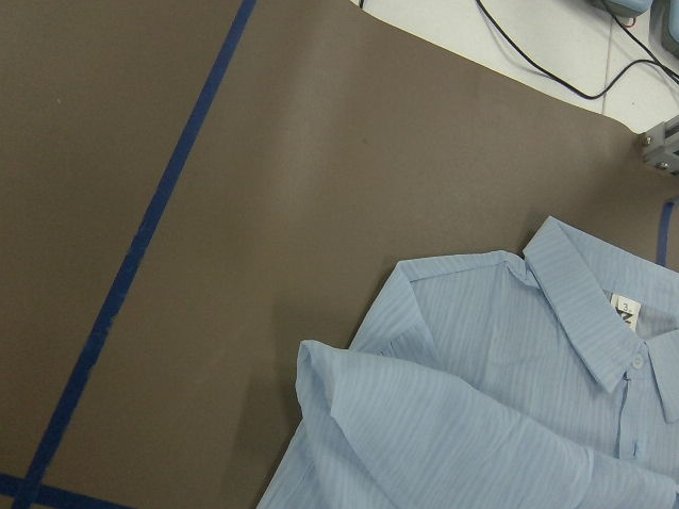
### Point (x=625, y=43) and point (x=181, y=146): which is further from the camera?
point (x=625, y=43)

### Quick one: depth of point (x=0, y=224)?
29.7 cm

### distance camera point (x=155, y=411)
29.0 cm

